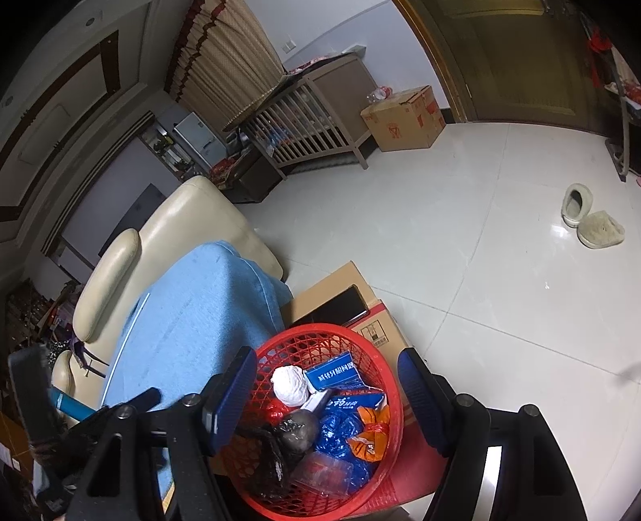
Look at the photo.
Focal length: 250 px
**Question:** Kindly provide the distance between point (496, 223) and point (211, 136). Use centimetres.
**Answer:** 473 cm

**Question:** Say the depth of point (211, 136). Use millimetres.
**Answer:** 3977 mm

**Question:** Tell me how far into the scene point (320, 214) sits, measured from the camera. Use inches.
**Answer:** 67 in

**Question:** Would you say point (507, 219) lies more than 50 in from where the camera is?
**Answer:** no

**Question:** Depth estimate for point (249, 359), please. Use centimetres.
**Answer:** 11 cm

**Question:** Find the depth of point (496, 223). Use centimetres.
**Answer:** 85 cm

